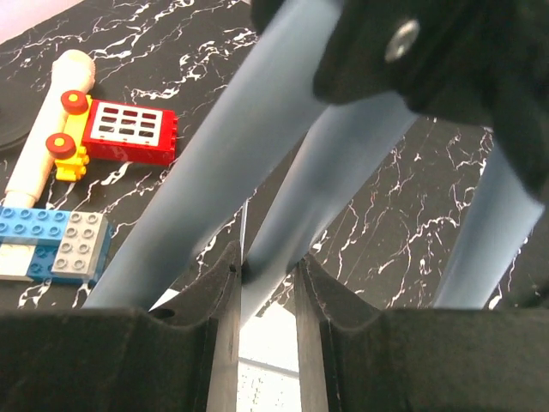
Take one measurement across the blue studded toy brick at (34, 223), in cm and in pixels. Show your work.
Actual size ≈ 3.5 cm
Endpoints: (33, 243), (35, 208)
Size in pixels = sqrt((35 - 33)^2 + (243 - 208)^2) = 35 px
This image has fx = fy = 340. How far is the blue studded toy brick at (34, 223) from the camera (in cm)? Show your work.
Distance = focal length * actual size / size in pixels = 340 * 3.5 / 35 = 34.0 cm
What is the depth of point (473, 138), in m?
0.522
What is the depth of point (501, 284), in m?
0.407
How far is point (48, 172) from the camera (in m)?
0.381
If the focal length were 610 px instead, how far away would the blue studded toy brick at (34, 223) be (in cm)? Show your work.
Distance = focal length * actual size / size in pixels = 610 * 3.5 / 35 = 61.0 cm
